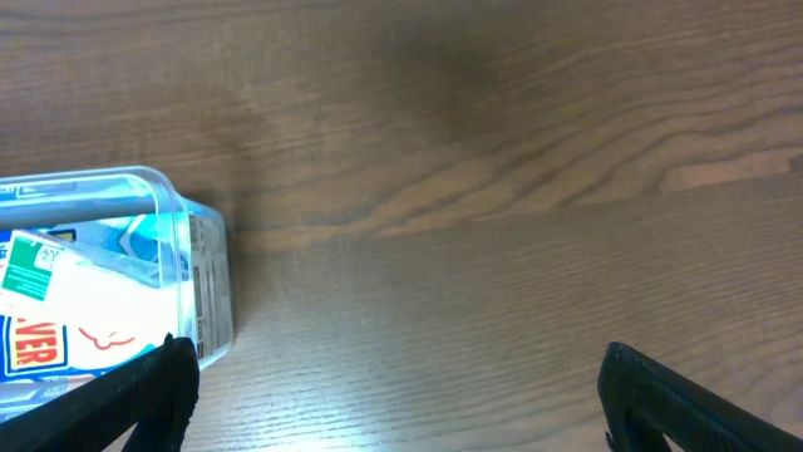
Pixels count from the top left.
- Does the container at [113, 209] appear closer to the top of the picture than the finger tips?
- Yes.
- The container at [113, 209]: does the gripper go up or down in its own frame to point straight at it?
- Move the gripper down.
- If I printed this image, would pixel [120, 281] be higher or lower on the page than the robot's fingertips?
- Pixel [120, 281] is higher in the image.
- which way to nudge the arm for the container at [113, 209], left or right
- The container? left.
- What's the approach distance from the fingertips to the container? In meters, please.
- Still 0.177 meters.
